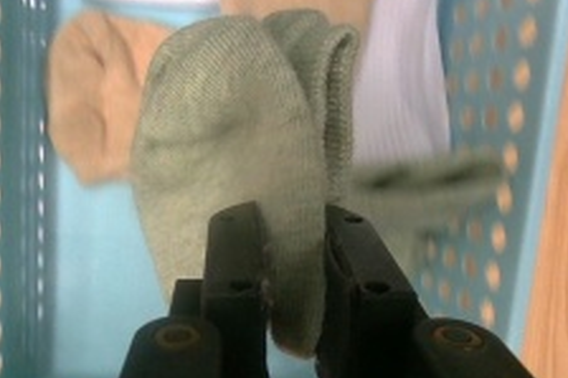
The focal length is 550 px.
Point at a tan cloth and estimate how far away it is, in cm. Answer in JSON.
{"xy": [105, 44], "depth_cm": 23.3}
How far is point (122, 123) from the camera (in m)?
0.24
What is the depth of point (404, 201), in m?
0.21
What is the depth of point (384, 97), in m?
0.24
